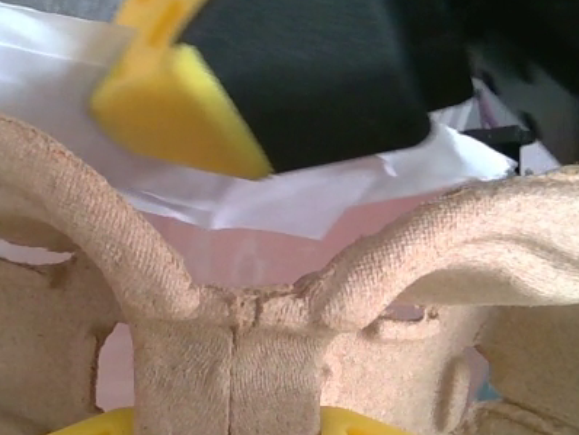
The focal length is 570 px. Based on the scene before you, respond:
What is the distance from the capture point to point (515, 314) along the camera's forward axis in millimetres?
136

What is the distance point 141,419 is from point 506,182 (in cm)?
5.8

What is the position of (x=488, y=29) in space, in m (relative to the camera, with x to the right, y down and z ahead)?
(0.037, -0.035, 0.113)

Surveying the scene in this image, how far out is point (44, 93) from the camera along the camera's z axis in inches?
4.52

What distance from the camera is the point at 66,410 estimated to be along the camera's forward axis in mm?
109

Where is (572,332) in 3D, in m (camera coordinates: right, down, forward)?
(0.061, 0.025, 0.132)

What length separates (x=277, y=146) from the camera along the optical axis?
113 millimetres

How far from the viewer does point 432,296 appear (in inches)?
3.77

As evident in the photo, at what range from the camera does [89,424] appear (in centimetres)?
8.0

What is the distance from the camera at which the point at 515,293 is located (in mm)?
89

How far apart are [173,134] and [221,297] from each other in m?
0.053

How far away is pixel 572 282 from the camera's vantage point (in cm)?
8.8

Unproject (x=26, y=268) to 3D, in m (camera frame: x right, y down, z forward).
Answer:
(-0.051, 0.010, 0.105)

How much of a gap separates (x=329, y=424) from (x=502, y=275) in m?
0.032

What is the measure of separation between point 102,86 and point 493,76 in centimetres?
8.0

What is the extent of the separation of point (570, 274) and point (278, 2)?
60 mm

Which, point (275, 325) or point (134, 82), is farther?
point (134, 82)

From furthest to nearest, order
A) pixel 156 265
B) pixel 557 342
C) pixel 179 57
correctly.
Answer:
pixel 557 342
pixel 179 57
pixel 156 265

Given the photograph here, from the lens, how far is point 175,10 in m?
0.103

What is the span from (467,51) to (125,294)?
8.3cm

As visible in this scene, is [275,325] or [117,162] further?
[117,162]

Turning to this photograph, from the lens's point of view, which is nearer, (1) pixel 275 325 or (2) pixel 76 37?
(1) pixel 275 325

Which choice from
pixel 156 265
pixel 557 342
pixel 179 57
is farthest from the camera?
pixel 557 342
